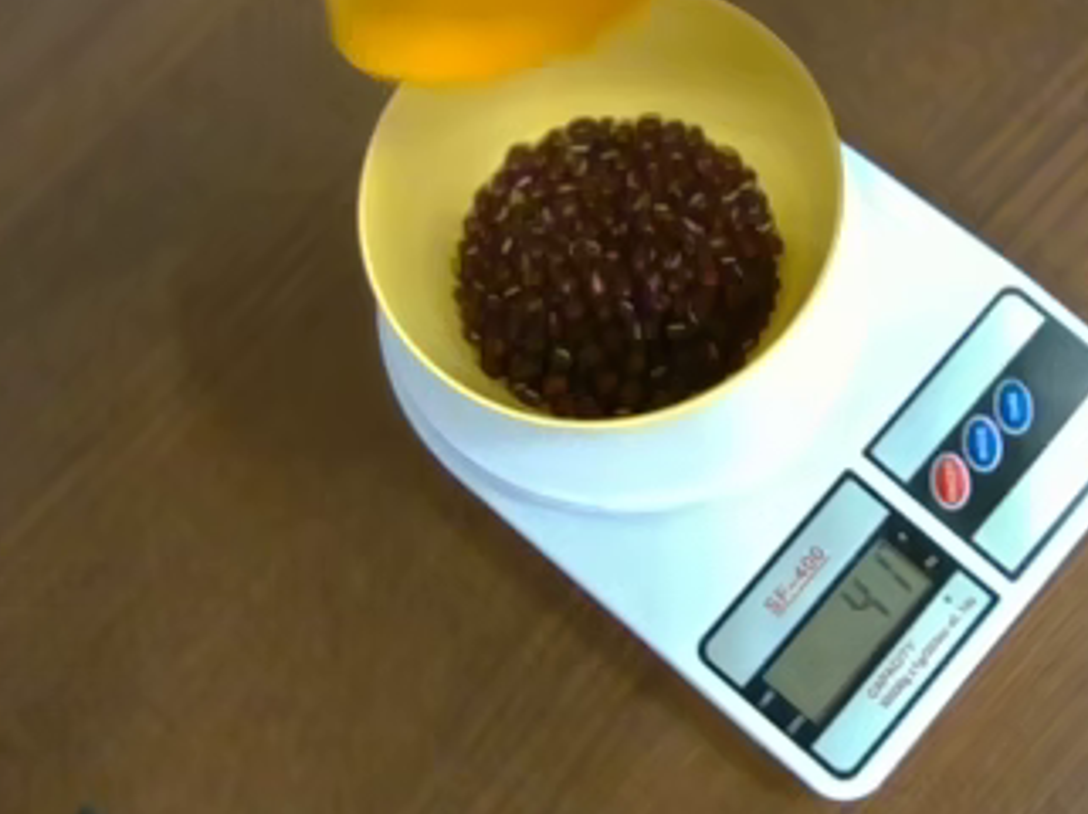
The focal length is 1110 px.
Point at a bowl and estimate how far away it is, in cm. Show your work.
Pixel: (693, 62)
Opposite edges: (387, 315), (836, 133)
Size in the image = √((836 − 387)² + (315 − 133)²) = 484 px
Actual size ≈ 11.9 cm
Distance from the camera = focal length × actual size ÷ size in the image = 1110 × 11.9 ÷ 484 = 27.3 cm
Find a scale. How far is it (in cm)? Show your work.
Pixel: (821, 534)
Opposite edges: (594, 594), (927, 205)
Size in the image = √((927 − 594)² + (594 − 205)²) = 512 px
Actual size ≈ 15.1 cm
Distance from the camera = focal length × actual size ÷ size in the image = 1110 × 15.1 ÷ 512 = 32.7 cm
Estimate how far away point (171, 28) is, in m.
0.390
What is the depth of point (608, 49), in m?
0.297
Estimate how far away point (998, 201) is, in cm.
35.1
